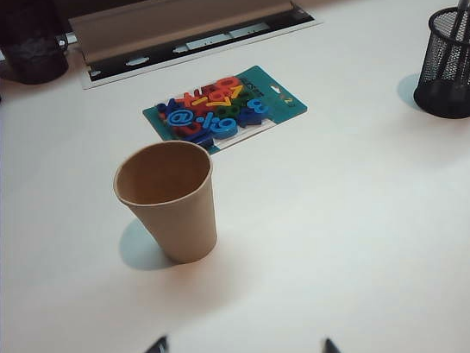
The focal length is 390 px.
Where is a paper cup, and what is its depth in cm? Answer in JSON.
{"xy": [163, 182], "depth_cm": 35.3}
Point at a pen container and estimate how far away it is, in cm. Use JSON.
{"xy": [466, 44], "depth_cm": 40.8}
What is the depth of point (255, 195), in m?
0.412
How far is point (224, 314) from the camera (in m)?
0.327
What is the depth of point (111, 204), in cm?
41.3
